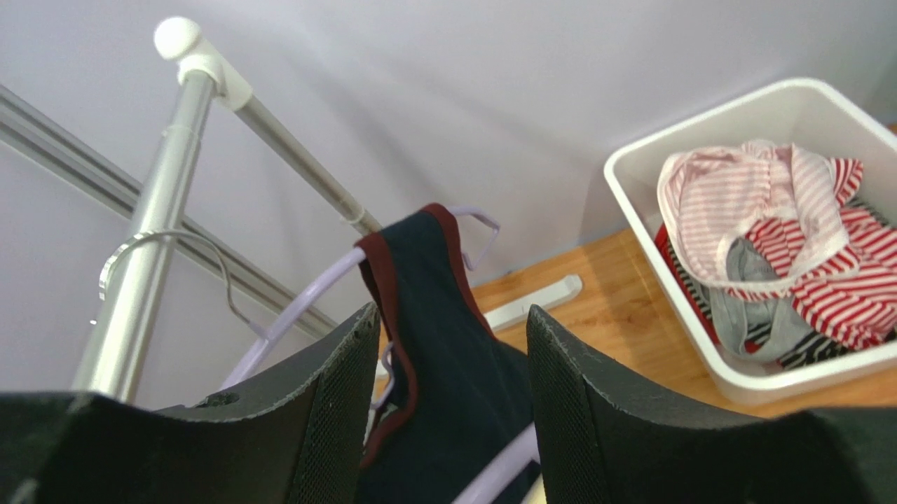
Query: Locate a metal rack rail and estimate the distance from the camera (centimeters).
Result: column 160, row 245, 21.1 cm
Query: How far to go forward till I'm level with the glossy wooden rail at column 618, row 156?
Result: not found
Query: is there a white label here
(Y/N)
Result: N
